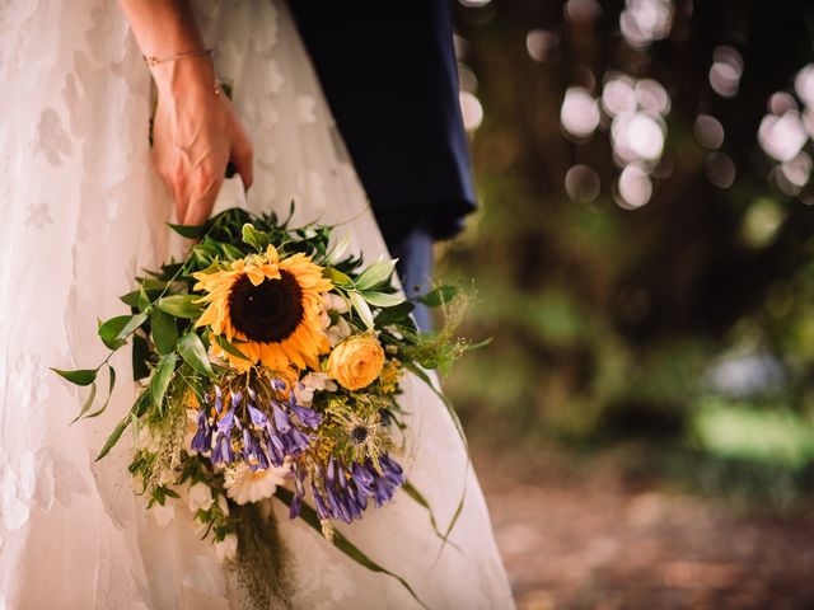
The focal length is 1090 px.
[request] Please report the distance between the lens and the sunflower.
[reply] 94.4 cm
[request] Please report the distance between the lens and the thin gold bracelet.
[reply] 103.1 cm
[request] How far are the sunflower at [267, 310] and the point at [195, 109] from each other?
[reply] 22.2 cm
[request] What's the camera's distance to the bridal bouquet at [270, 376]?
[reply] 94.2 cm
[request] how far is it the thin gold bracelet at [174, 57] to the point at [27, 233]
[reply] 21.5 cm
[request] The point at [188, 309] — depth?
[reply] 94.5 cm
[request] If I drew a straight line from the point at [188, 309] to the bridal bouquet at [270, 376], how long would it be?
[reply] 9.2 cm
